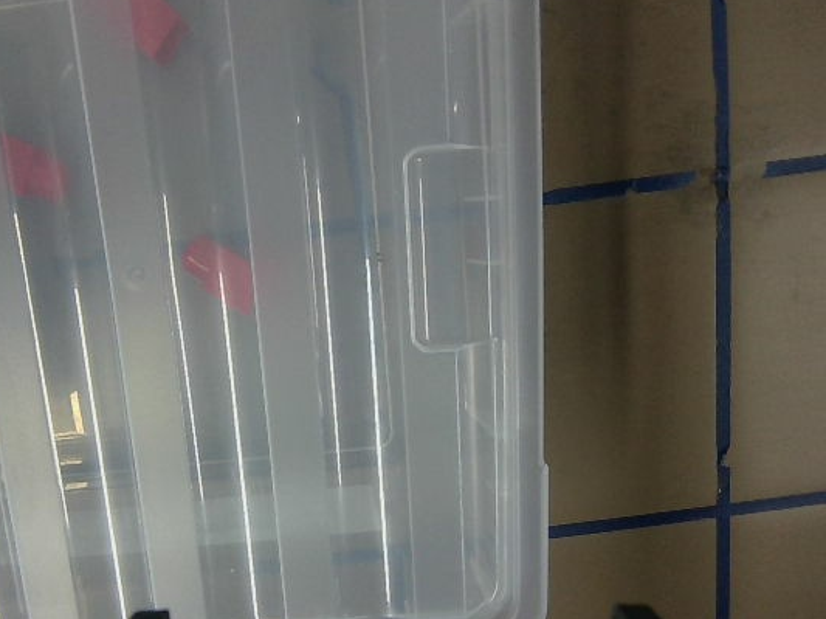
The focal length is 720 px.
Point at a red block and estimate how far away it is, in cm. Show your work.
Pixel: (222, 270)
Endpoints: (187, 248), (253, 294)
Apparent span = √((253 - 187)² + (294 - 248)²) = 80 px
Physical span ≈ 4.3 cm
Distance = focal length × physical span / apparent span = 720 × 4.3 / 80 = 38.7 cm
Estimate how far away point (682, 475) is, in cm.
51.7
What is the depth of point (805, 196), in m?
0.475
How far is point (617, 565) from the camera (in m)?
0.532
